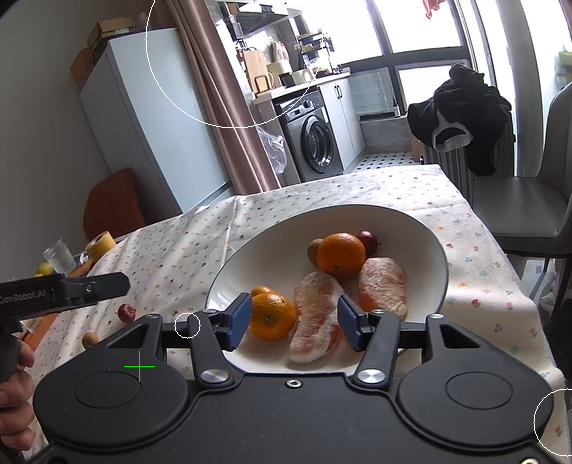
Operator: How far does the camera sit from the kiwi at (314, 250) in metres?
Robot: 0.262 meters
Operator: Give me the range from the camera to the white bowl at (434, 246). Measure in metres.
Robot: 0.192 meters
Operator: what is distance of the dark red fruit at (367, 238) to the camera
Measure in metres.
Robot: 0.246 meters
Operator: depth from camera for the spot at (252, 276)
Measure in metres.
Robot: 0.267 meters
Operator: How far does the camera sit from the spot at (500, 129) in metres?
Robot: 0.697 meters
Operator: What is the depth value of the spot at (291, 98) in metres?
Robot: 1.591 meters
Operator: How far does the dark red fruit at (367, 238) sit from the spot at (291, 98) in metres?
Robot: 1.624 meters
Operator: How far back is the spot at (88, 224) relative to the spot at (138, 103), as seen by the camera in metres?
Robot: 0.246 meters
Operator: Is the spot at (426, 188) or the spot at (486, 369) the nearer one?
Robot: the spot at (486, 369)
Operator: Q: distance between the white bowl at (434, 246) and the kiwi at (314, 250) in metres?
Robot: 0.116 meters
